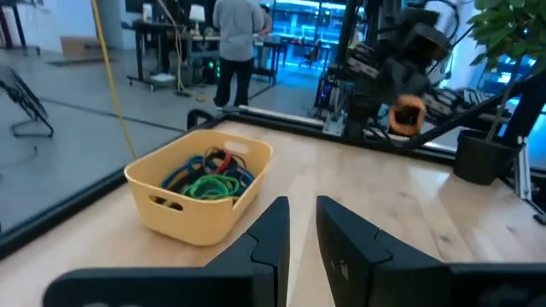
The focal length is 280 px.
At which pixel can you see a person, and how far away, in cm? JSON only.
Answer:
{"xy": [235, 34], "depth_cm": 286.1}

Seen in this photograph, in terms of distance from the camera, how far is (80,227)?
34.2 cm

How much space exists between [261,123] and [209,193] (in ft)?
1.424

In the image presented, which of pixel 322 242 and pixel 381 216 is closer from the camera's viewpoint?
pixel 322 242

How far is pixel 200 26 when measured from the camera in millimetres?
4351

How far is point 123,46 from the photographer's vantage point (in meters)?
5.078

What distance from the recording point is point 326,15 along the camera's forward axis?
444.0cm

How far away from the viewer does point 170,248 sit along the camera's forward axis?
0.329 metres

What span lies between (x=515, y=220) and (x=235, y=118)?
2.169ft

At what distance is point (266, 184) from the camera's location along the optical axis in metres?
0.495

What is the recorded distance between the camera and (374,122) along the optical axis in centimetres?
74.3

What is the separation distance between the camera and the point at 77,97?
3.407 meters

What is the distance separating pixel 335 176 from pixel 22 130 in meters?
3.034

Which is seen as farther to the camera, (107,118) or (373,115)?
(107,118)

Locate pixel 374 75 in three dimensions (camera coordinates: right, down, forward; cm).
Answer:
(15.3, -12.4, 42.3)

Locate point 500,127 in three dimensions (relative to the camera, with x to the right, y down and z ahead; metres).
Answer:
(0.533, -0.069, 0.648)

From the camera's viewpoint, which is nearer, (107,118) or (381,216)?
(381,216)

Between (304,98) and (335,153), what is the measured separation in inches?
152.95
